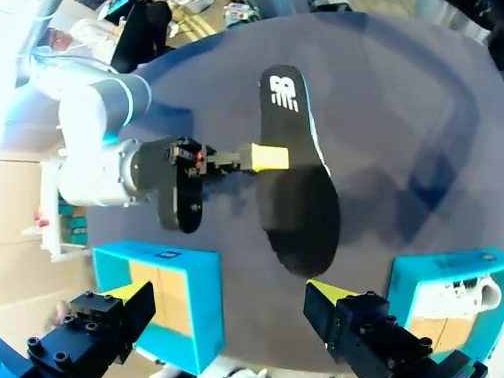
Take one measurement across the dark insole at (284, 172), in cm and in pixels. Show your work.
Physical size ≈ 7.3 cm
Edge pixels: (257, 176), (324, 167)
Size in the image = √((324 − 257)² + (176 − 167)²) = 68 px
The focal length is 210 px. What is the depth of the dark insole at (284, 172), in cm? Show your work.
Distance = focal length × physical size / size in the image = 210 × 7.3 / 68 = 22.5 cm
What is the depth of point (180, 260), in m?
0.443
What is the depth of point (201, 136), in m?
0.521
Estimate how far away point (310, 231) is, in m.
0.211
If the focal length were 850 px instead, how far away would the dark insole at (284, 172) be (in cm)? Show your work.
Distance = focal length × physical size / size in the image = 850 × 7.3 / 68 = 91.2 cm
